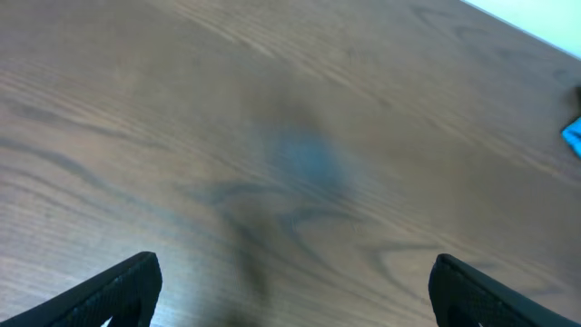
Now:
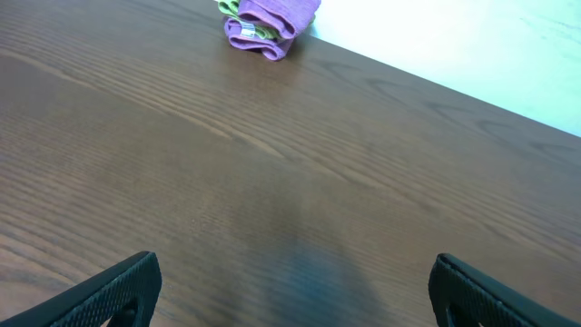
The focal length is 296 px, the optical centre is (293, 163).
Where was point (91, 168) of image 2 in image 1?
[140, 66]
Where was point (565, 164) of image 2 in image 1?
[522, 72]
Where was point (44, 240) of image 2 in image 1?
[125, 114]
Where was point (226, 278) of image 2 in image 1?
[238, 142]
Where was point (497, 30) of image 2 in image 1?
out of view
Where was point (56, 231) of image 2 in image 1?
[130, 109]
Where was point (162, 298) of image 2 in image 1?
[200, 151]
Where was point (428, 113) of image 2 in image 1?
[412, 19]
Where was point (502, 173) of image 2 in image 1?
[459, 78]
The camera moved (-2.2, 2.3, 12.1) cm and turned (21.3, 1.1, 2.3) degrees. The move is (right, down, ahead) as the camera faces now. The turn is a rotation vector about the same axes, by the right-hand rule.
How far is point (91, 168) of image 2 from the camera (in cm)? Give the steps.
Same point in image 1: (140, 66)
Lens distortion: small
Without the rotation = (140, 66) rotated by (-21.3, -1.1, -2.3) degrees = (138, 185)
Shift in x = 138 - 91 = 47 px
Pixels from centre = 138 - 293 = -155 px
Depth = (focal length · move right - pixels from centre · move ahead) / shift = (296 · (-2.2) - (-155) · 12.1) / 47 = (-651.2 - (-1875.5)) / 47 = 1224.3 / 47 = 26.0 cm
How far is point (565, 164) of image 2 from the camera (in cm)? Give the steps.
Same point in image 1: (522, 72)
Lens distortion: small
Without the rotation = (522, 72) rotated by (-21.3, -1.1, -2.3) degrees = (501, 177)
Shift in x = 501 - 565 = -64 px
Pixels from centre = 501 - 293 = 208 px
Depth = (focal length · move right - pixels from centre · move ahead) / shift = (296 · (-2.2) - 208 · 12.1) / (-64) = (-651.2 - 2516.8) / (-64) = -3168 / (-64) = 49.5 cm
